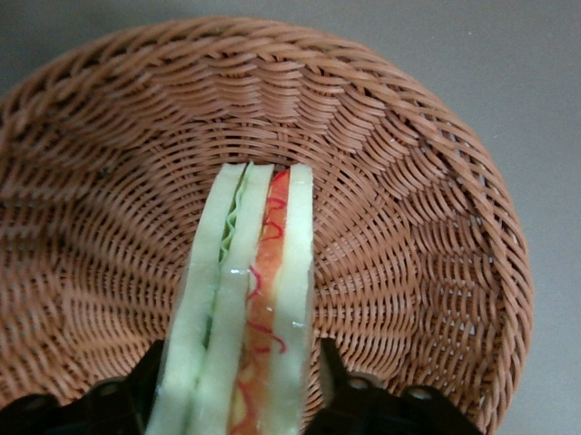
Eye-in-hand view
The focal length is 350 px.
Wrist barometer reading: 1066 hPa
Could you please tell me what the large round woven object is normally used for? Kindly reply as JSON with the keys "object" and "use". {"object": "wicker basket", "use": "holding, storing or carrying items such as food"}
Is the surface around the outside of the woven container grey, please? Yes, the surface around it is grey.
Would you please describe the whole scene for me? A round, brown wicker basket sits on a plain grey surface, seen from above. In front of it is a sandwich with pale bread and red and orange filling, with a bit of green showing too. Two black gripper fingers are visible at the bottom edge of the photo, on either side of the sandwich.
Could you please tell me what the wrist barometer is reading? 1066 hPa
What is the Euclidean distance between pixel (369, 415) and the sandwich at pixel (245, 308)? 2.2 inches
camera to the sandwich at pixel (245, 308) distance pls 5.2 inches
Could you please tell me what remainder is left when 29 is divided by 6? The remainder is 5, because 6 times 4 is 24 and 29 minus 24 is 5.
